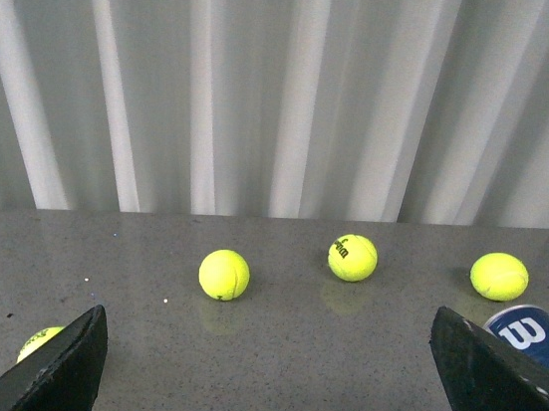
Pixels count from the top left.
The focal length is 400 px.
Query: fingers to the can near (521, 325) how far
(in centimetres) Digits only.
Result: 32.9
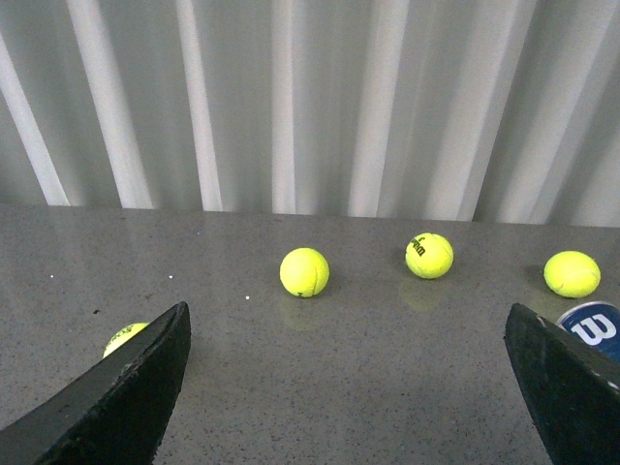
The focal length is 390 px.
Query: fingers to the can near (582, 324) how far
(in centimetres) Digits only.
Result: 31.1
